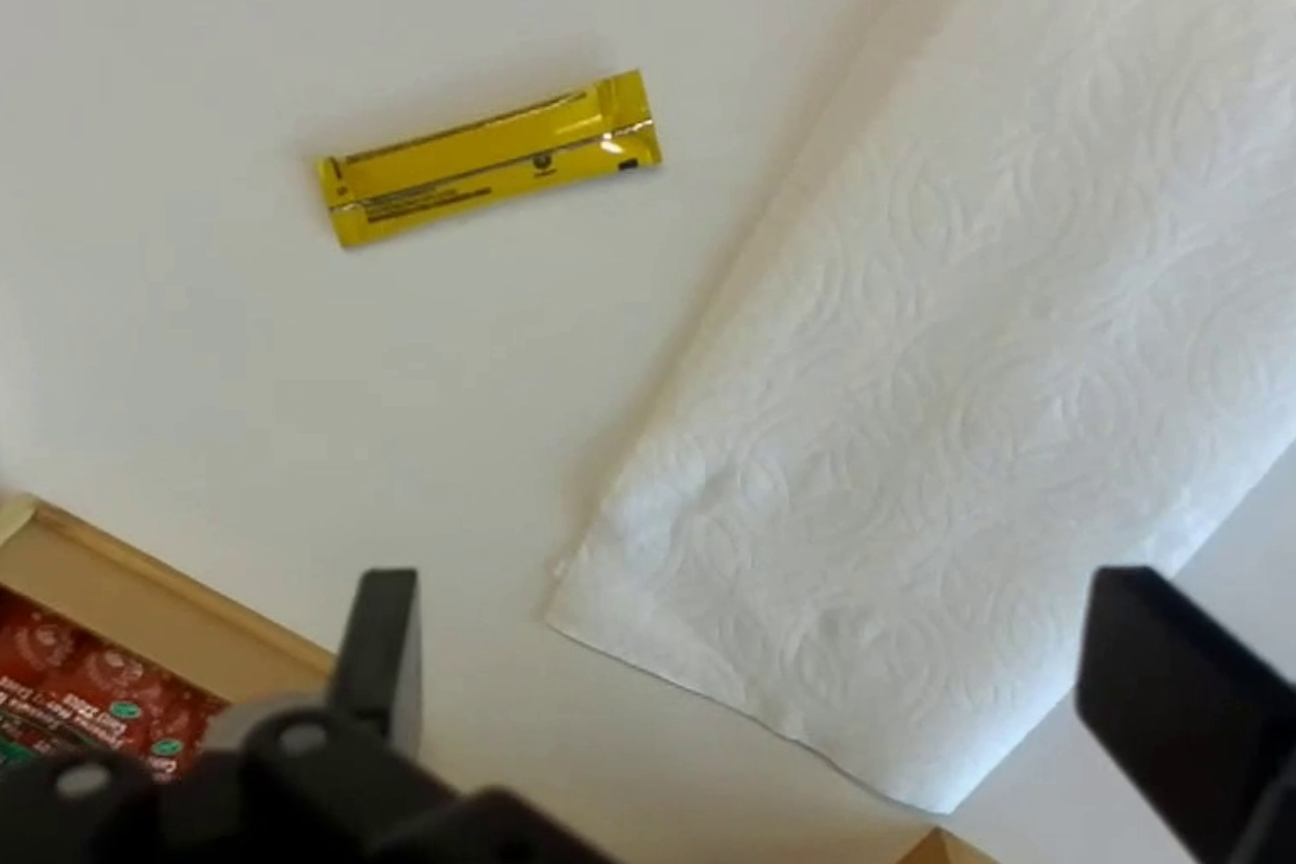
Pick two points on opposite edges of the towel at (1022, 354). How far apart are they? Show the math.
Actual size ≈ 17.7 cm
Opposite edges: (778, 203), (1246, 492)
Size in the image = √((1246 − 778)² + (492 − 203)²) = 550 px
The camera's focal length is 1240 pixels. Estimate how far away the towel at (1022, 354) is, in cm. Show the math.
Depth = focal length × actual size / size in the image = 1240 × 17.7 / 550 = 39.9 cm
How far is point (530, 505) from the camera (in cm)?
43.9
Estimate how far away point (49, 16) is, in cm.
39.3
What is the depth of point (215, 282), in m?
0.420
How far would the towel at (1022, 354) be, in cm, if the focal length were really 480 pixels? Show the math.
Depth = focal length × actual size / size in the image = 480 × 17.7 / 550 = 15.4 cm
